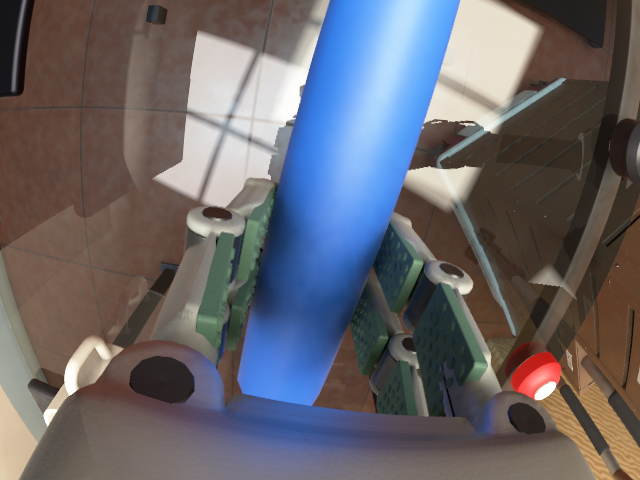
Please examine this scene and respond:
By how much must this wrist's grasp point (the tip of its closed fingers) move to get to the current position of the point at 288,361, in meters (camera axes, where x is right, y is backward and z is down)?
(-0.011, 0.001, 0.038)

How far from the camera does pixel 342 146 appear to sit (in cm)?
9.5

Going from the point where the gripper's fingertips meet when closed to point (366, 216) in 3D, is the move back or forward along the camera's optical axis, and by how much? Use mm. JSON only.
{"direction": "back", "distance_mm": 24}

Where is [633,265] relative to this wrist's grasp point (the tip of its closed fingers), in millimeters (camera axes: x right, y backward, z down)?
(346, -121, 17)

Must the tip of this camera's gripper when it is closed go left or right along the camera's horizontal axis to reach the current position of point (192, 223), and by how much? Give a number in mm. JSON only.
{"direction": "left", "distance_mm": 30}

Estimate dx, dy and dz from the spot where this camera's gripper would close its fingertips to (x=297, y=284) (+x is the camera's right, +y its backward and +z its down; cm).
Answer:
(-0.6, 1.5, 0.4)

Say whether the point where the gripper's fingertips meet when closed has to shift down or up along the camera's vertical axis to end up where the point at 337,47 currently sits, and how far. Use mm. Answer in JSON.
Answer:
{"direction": "up", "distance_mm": 68}

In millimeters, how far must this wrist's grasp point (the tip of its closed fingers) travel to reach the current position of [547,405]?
1278

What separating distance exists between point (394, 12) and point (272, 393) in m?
0.15

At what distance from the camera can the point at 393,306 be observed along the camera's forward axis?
10.3cm

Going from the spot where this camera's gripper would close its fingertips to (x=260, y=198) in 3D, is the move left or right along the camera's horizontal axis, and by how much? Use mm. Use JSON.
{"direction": "left", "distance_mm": 18}

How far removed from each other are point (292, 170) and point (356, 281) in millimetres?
45

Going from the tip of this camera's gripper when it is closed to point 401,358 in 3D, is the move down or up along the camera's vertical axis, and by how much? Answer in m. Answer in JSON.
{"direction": "down", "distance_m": 0.027}

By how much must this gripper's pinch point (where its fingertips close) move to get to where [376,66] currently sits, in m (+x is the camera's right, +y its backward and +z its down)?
(0.018, 0.044, -0.061)

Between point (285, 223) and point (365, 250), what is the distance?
2.9 centimetres

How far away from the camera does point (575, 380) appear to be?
548 mm

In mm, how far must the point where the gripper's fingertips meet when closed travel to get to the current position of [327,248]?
23

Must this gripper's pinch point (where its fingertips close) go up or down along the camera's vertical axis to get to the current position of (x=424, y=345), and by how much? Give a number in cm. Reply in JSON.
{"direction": "down", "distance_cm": 1.7}

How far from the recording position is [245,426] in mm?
32

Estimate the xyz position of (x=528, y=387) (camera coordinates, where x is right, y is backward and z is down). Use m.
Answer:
(0.222, -0.282, 0.157)
